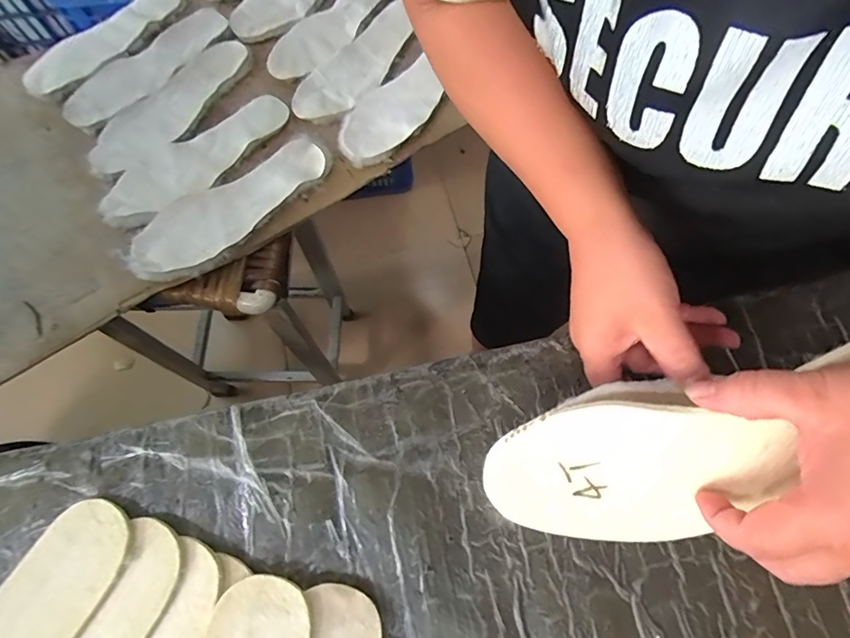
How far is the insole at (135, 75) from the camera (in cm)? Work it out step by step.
Opposite edges: (66, 119), (225, 18)
Actual span ≈ 27.2 cm
Span in pixels = sqrt((225 - 66)^2 + (119 - 18)^2) = 188 px
Focal length ≈ 480 px
Depth = focal length * actual span / span in pixels = 480 * 27.2 / 188 = 69.4 cm
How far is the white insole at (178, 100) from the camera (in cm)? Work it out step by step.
Opposite edges: (92, 167), (248, 52)
Actual span ≈ 27.0 cm
Span in pixels = sqrt((248 - 92)^2 + (167 - 52)^2) = 194 px
Depth = focal length * actual span / span in pixels = 480 * 27.0 / 194 = 66.8 cm
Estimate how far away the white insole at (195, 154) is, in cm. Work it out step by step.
Opposite edges: (102, 214), (287, 109)
Actual span ≈ 27.9 cm
Span in pixels = sqrt((287 - 102)^2 + (214 - 109)^2) = 213 px
Depth = focal length * actual span / span in pixels = 480 * 27.9 / 213 = 62.9 cm
